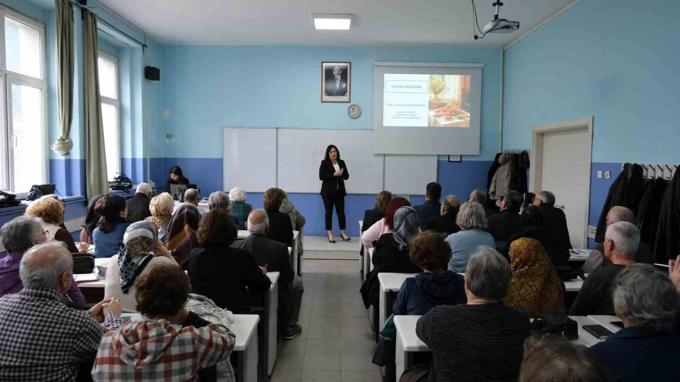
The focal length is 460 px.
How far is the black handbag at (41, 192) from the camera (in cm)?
512.1
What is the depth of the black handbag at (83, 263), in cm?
315.2
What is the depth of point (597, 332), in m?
2.199
